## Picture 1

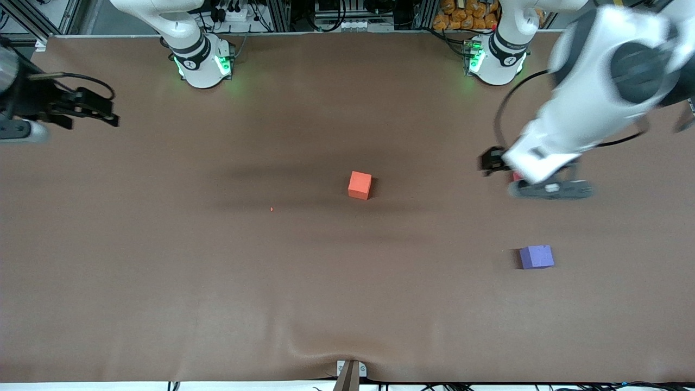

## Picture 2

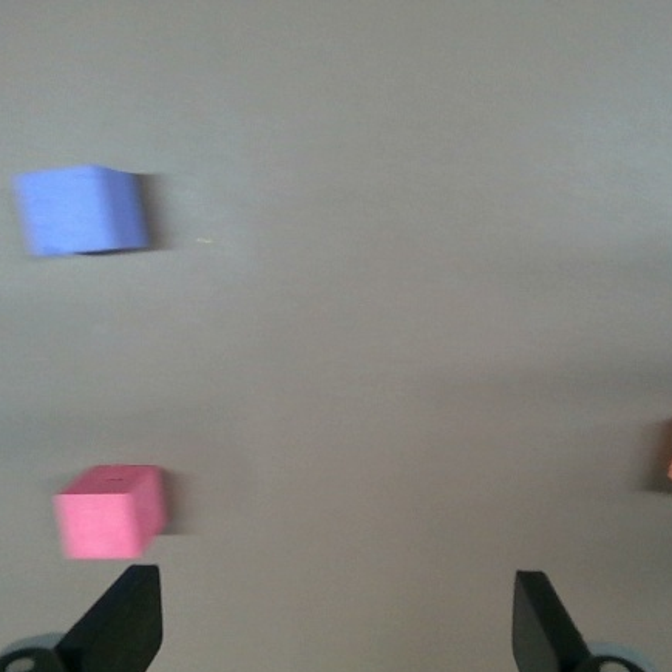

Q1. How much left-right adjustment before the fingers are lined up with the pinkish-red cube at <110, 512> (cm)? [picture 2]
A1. Left 20.8 cm

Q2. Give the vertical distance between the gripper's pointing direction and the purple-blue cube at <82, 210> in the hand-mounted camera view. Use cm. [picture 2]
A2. Up 15.9 cm

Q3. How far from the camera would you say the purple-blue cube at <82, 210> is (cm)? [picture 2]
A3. 43.1 cm

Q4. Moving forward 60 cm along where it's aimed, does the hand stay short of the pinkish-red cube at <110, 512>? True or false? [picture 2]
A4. False

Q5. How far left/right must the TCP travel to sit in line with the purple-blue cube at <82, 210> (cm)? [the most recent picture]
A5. Left 20.3 cm

